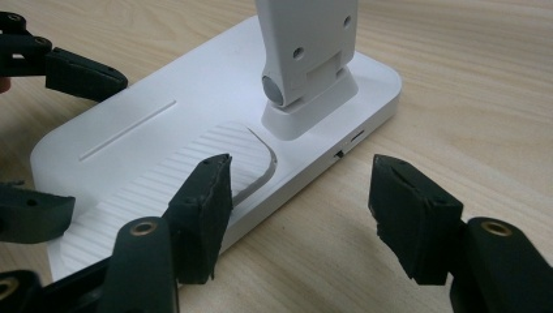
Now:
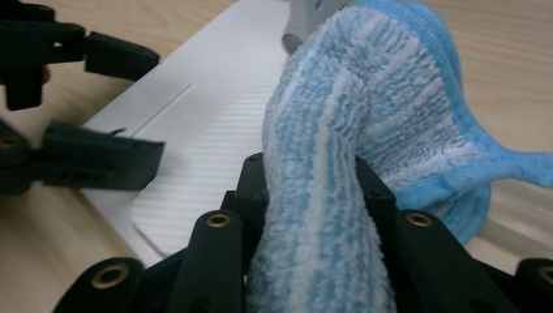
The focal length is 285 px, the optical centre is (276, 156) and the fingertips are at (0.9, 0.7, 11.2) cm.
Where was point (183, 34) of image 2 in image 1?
[187, 48]
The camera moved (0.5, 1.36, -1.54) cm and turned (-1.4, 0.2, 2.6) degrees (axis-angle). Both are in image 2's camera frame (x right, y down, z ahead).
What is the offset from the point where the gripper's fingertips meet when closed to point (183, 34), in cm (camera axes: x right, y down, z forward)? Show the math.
Same point in image 1: (187, 48)
Lens distortion: small
Corrected for the turn = (187, 48) rotated by (1.4, -0.2, -2.6) degrees = (180, 44)
Shift in y = 44 - 34 = 10 px
Pixels from centre = 44 - 156 = -112 px
Depth = (focal length * move down - pixels from centre * move ahead) / shift = (285 * 1.36 - (-112) * (-1.54)) / 10 = (387.6 - 172.48) / 10 = 215.12 / 10 = 21.5 cm
Right of the camera = (x - centre x) * depth / focal length = (183 - 276) * 21.5 / 285 = -7.0 cm
Down from the camera = (y - centre y) * depth / focal length = (34 - 156) * 21.5 / 285 = -9.2 cm
From the fingertips = (right, down, depth) - fingertips = (-7.0, -9.2, 21.5) - (0.9, 0.7, 11.2) = (-7.9, -9.9, 10.3) cm
If I closed now, would that point be between the fingertips? no
